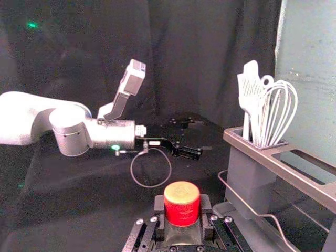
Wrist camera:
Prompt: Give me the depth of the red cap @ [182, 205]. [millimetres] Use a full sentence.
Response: By my estimate, the red cap @ [182, 205] is 127mm from the camera.

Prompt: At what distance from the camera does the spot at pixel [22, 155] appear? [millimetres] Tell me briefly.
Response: The depth of the spot at pixel [22, 155] is 589mm.

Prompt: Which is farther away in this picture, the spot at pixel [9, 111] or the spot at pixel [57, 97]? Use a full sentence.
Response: Of the spot at pixel [9, 111] and the spot at pixel [57, 97], the camera is farther from the spot at pixel [57, 97].

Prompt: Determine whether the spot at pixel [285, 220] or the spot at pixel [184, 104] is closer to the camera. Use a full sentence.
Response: Between the spot at pixel [285, 220] and the spot at pixel [184, 104], the one more in the foreground is the spot at pixel [285, 220].

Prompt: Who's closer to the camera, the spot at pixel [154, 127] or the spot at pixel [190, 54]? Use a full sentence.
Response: Between the spot at pixel [154, 127] and the spot at pixel [190, 54], the one more in the foreground is the spot at pixel [154, 127].

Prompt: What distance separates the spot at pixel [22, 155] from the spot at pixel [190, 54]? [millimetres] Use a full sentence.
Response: Measured in 3D, the distance from the spot at pixel [22, 155] to the spot at pixel [190, 54] is 655mm.

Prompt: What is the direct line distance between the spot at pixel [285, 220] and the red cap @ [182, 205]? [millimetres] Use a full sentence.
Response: Measured point to point, the spot at pixel [285, 220] and the red cap @ [182, 205] are 332mm apart.

